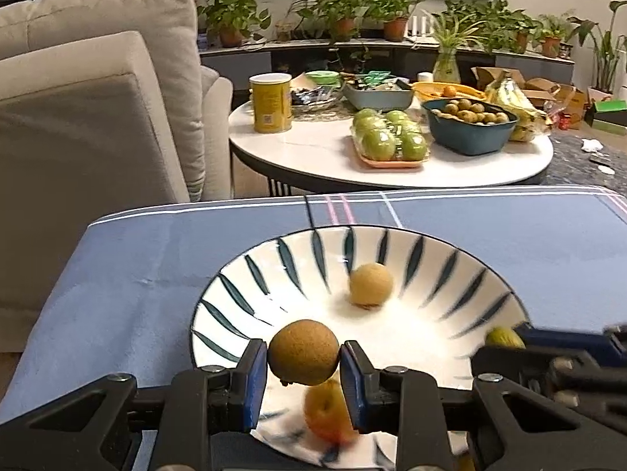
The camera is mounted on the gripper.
Q: Suppose two copies of the striped ceramic bowl at (447, 300) slid sideways at the same speed in opposite directions. Which way, right or left, is the one that exits the photo first going?
A: right
Q: Which vertical edge of the frame is the closest one to the striped ceramic bowl at (447, 300), left or right?
A: right
